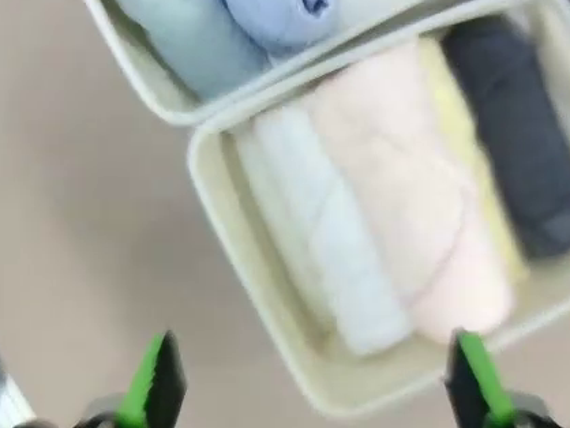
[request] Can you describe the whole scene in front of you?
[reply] I'm looking down at two cream-coloured bins on a plain beige-grey surface. The nearer one holds soft rolls in white, pale pink, yellow and dark grey, and the other holds blue and bluish-green ones. My green-tipped gripper fingers show at the bottom of the view.
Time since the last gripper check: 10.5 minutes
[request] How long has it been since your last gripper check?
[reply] 10.5 minutes
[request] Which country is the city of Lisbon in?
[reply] Lisbon is in Portugal.
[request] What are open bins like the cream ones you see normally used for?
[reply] Storing and organising things
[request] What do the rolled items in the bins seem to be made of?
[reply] They seem to be made of soft fabric.
[request] Which is farther from the spot the photo was taken from, the dark grey towel located at (516, 138) or the surface at (34, 111)?
[reply] surface at (34, 111)
